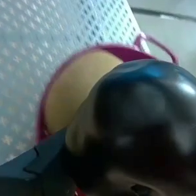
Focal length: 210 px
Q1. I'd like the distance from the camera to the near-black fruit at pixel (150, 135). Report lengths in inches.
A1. 2.6 inches

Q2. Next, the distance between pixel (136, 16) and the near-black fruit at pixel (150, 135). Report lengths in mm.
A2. 2091 millimetres

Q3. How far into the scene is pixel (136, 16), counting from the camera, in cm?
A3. 197.6 centimetres

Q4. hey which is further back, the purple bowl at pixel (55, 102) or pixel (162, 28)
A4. pixel (162, 28)

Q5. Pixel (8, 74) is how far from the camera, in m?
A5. 0.199 metres

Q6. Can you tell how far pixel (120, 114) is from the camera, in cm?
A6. 6.9 centimetres

